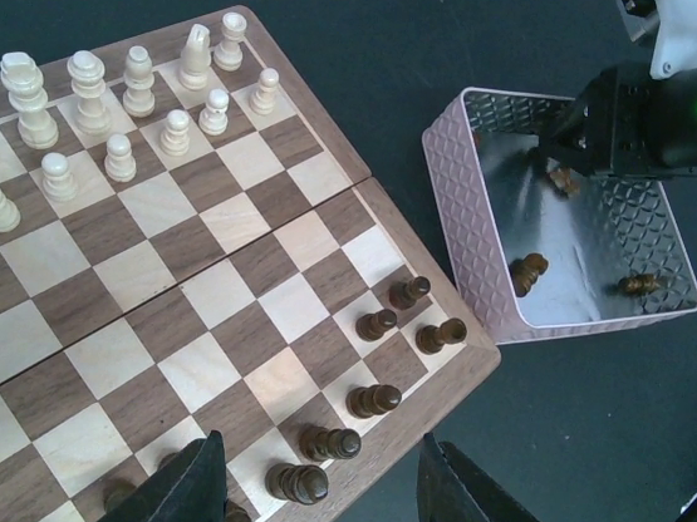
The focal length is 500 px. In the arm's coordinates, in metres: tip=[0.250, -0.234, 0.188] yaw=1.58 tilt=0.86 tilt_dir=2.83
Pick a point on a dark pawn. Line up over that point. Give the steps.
Dark pawn: at (295, 483)
Where the gripper would land: (214, 471)
Error right in the picture ≈ 0.028 m
Error up in the picture ≈ -0.004 m
Picture right, in the arm's axes = (cos(yaw), sin(yaw)) = (cos(1.58), sin(1.58)) = (-0.009, 1.000)
Picture up, in the arm's axes = (-sin(yaw), cos(yaw)) = (-1.000, -0.009)
Move = error right * picture right + error up * picture up = 0.028 * (-0.009, 1.000) + (-0.004) * (-1.000, -0.009) = (0.004, 0.028) m
New position = tip + move = (0.250, -0.234) + (0.004, 0.028) = (0.254, -0.206) m
Length of the move = sqrt(0.004^2 + 0.028^2) = 0.028 m
Lined up before the move (within 0.02 m)? 0.028 >= 0.02, so no
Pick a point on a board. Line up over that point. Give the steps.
Board: at (13, 298)
Where the gripper would land: (214, 471)
Error right in the picture ≈ -0.099 m
Error up in the picture ≈ 0.074 m
Picture right, in the arm's axes = (cos(yaw), sin(yaw)) = (cos(1.58), sin(1.58)) = (-0.009, 1.000)
Picture up, in the arm's axes = (-sin(yaw), cos(yaw)) = (-1.000, -0.009)
Move = error right * picture right + error up * picture up = -0.099 * (-0.009, 1.000) + 0.074 * (-1.000, -0.009) = (-0.073, -0.100) m
New position = tip + move = (0.250, -0.234) + (-0.073, -0.100) = (0.177, -0.334) m
Length of the move = sqrt((-0.073)^2 + (-0.100)^2) = 0.124 m
Lined up before the move (within 0.02 m)? 0.124 >= 0.02, so no
